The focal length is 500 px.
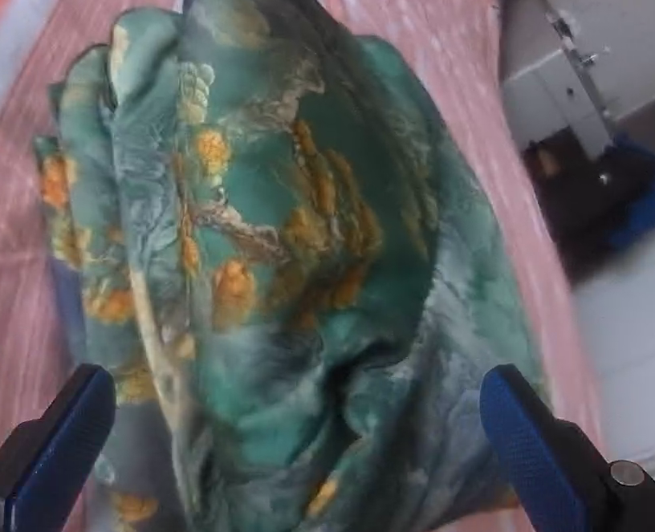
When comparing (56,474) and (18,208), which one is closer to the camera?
(56,474)

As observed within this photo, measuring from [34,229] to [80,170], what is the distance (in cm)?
3.9

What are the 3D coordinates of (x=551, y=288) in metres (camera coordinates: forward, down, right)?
(0.762, 0.040, 0.368)

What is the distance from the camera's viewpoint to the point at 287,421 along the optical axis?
0.135 meters

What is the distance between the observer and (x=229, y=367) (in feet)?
0.439

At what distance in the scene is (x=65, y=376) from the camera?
18.2 centimetres

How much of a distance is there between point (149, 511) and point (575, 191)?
7.129 ft

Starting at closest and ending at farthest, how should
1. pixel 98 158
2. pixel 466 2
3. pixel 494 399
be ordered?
pixel 494 399 < pixel 98 158 < pixel 466 2

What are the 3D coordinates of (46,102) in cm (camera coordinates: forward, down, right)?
(21.7, -8.3, -14.4)

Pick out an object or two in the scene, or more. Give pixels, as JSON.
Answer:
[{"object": "folded green floral garment", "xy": [284, 225]}]

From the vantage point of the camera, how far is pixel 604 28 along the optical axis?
6.303ft

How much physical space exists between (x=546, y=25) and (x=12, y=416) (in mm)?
2073

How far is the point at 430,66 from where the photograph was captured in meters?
0.813

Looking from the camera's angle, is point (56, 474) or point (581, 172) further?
point (581, 172)

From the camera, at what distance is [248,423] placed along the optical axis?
134 mm

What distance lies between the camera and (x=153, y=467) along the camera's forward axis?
0.514 ft

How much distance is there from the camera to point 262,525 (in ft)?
0.433

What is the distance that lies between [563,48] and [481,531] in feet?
5.942
